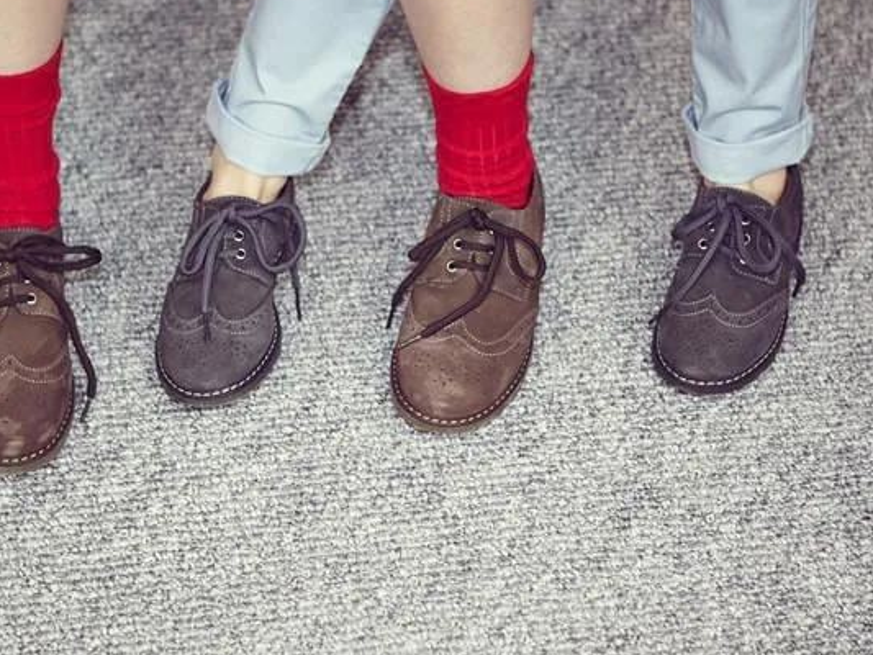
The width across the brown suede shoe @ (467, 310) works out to 83mm.
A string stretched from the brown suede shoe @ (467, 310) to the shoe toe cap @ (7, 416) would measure 270mm.
